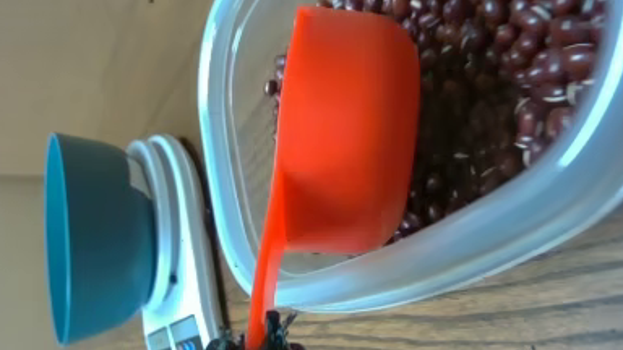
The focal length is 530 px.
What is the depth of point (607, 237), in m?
0.145
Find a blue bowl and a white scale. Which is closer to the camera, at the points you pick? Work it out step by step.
Blue bowl: pixel (99, 209), depth ≈ 35.9 cm
White scale: pixel (182, 316), depth ≈ 39.9 cm
Depths: 35.9 < 39.9
Answer: blue bowl
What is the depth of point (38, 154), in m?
1.005
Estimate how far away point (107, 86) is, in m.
0.739
